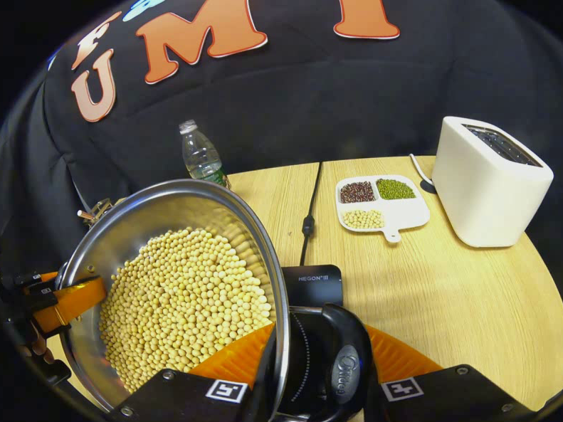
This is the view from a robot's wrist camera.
> Is the spot at pixel (236, 129) more remote from the camera than the spot at pixel (465, 331)?
yes
> Camera distance of the spot at pixel (315, 128) in centimetres?
~58.9 cm
> Find the distance between the spot at pixel (245, 144) and the spot at pixel (381, 135). (Unit: centimetres)
~37.3 cm
> Along the viewing direction, how far away is the spot at pixel (312, 150) in centimetres?
~63.4 cm
> Could you work out the distance between the spot at pixel (465, 331) and the spot at pixel (315, 128) in centimetres?
~59.4 cm
